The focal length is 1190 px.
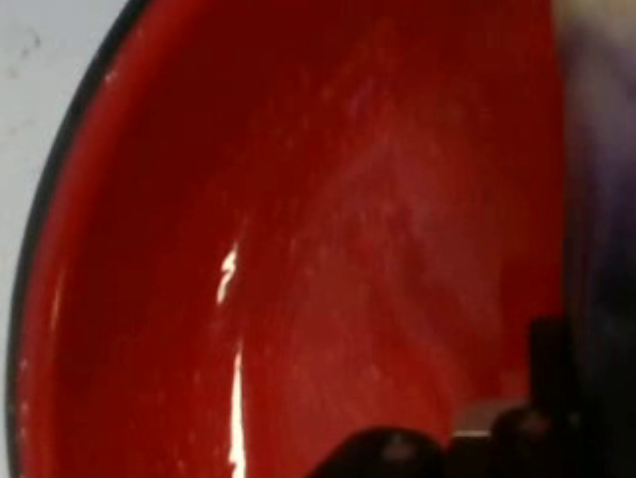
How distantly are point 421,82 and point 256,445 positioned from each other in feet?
0.249

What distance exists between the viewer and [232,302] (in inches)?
8.78

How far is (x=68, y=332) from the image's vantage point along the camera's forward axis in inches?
7.99

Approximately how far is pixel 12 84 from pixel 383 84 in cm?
7.1

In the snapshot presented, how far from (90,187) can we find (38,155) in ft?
0.134

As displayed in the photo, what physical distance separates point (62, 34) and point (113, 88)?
39 mm

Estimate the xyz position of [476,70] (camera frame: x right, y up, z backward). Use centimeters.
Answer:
(2.7, 2.9, -20.1)

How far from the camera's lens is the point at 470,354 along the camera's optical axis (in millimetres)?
214

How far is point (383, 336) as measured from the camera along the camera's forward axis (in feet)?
0.716

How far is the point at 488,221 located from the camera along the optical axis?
207mm

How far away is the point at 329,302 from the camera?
21.9 centimetres

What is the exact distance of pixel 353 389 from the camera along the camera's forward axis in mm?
222

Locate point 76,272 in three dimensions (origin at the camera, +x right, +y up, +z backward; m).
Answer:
(-0.039, -0.005, -0.199)

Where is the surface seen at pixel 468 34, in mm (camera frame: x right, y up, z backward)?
(25, 35, -200)

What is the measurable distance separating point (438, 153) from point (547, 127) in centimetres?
2.0

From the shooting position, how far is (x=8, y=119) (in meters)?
0.230

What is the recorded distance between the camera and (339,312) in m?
0.219
